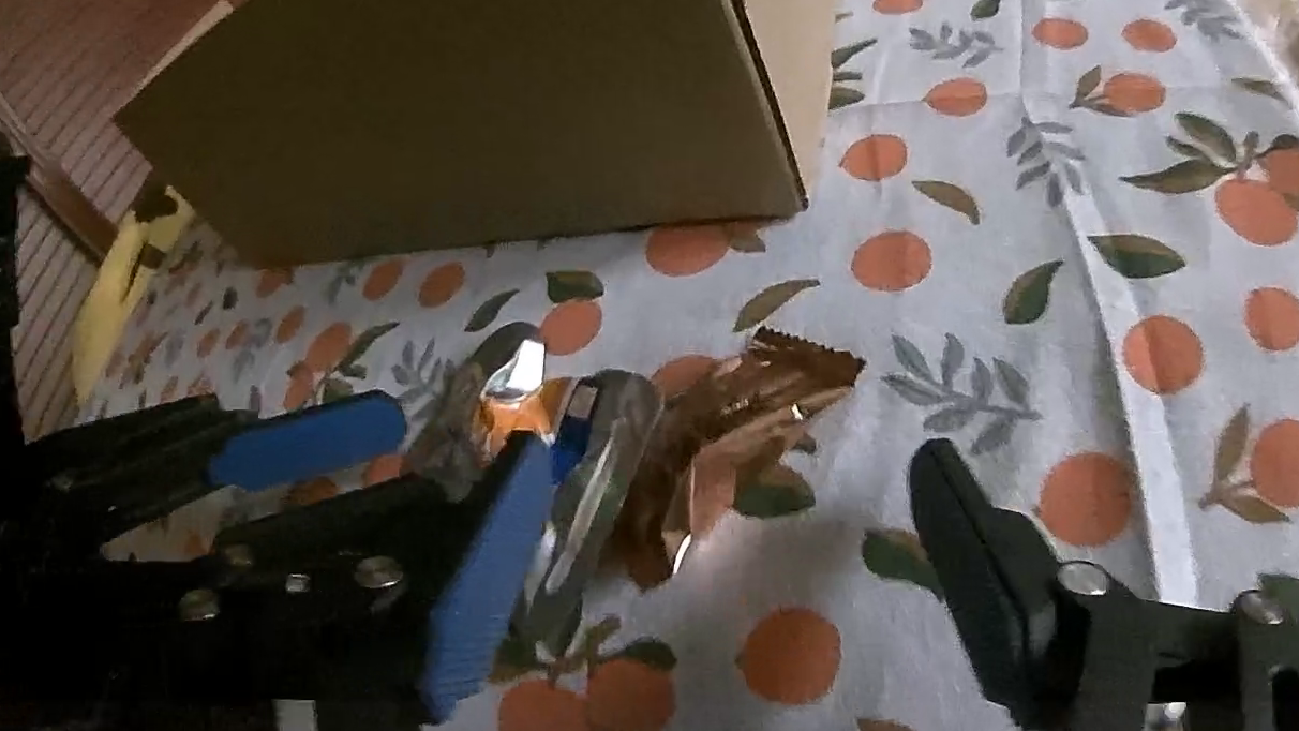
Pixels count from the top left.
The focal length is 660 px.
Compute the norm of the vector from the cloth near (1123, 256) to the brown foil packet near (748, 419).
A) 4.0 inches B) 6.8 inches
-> A)
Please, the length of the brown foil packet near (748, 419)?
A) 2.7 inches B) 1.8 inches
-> A)
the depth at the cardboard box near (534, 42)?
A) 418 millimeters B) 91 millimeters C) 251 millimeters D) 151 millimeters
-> D)
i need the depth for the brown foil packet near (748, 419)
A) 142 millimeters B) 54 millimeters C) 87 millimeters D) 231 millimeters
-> A)
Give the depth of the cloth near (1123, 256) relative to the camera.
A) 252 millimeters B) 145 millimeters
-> B)
